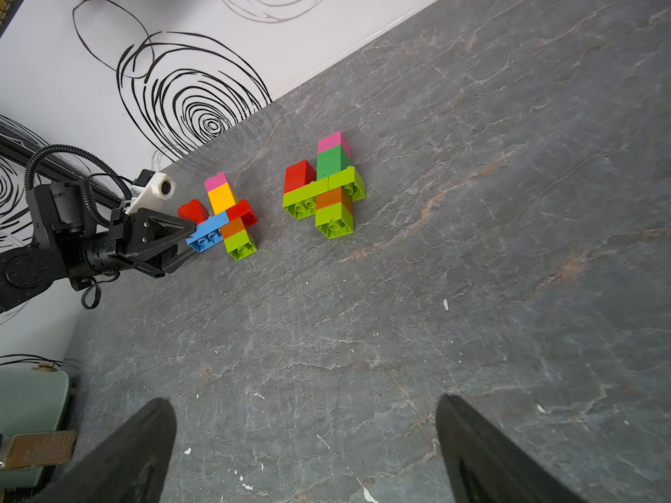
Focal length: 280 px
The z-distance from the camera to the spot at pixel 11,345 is twenty-one inches.
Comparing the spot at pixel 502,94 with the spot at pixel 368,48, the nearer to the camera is the spot at pixel 502,94.
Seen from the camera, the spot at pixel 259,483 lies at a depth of ten inches.
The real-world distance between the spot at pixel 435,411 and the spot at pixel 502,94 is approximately eleven inches.
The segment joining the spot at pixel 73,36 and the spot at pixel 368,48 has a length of nineteen inches.
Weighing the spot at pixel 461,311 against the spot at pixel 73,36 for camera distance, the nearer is the spot at pixel 461,311.
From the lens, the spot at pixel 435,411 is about nine inches away.
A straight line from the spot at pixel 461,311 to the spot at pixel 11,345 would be thirty-four inches long.
